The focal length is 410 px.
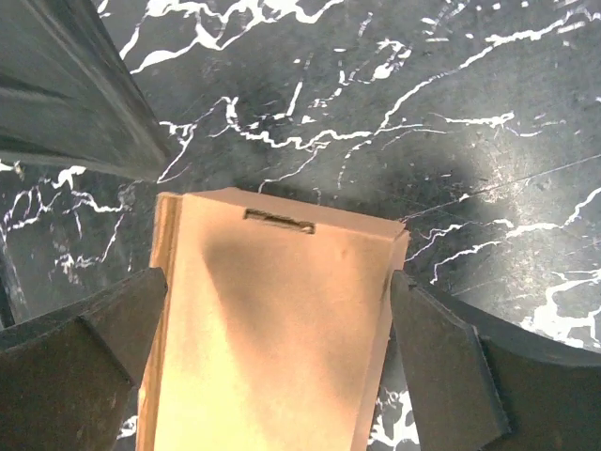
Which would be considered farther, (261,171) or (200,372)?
(261,171)

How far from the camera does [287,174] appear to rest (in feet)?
0.69

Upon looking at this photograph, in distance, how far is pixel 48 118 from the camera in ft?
0.42

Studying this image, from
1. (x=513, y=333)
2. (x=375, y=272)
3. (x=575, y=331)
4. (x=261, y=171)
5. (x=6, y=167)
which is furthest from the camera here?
(x=6, y=167)

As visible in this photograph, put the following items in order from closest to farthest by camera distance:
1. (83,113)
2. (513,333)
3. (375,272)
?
(513,333), (83,113), (375,272)

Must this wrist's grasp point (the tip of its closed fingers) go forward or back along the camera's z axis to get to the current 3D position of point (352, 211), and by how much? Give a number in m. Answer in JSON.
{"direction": "forward", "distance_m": 0.053}

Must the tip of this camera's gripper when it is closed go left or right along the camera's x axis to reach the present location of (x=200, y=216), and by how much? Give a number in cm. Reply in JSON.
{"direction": "left", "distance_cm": 3.3}

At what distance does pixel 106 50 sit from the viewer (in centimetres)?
12.7

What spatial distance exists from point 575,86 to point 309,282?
135 mm

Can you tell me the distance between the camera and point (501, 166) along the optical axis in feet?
0.58

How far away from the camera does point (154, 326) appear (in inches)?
5.44

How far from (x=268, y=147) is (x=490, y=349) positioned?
0.530ft

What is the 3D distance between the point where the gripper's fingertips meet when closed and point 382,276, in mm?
40

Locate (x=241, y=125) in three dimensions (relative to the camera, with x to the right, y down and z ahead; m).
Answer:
(-0.031, -0.053, 0.218)

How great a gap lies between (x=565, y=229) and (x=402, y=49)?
0.350 ft

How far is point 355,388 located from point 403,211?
0.275 feet

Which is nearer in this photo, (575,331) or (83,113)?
(83,113)

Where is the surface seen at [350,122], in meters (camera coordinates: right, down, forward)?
(0.024, -0.050, 0.198)

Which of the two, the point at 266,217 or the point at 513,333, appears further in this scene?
the point at 266,217

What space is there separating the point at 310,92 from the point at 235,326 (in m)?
0.12

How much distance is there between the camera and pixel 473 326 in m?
0.09

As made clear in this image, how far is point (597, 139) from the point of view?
0.17 m

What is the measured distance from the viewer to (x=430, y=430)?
0.11 metres

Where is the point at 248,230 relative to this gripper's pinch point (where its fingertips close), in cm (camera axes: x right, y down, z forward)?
(-1.1, -1.7, 1.6)

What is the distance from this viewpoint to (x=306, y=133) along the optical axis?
0.21 metres

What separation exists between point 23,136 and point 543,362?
151 mm

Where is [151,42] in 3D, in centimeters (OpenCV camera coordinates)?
(-8.5, -10.4, 23.1)
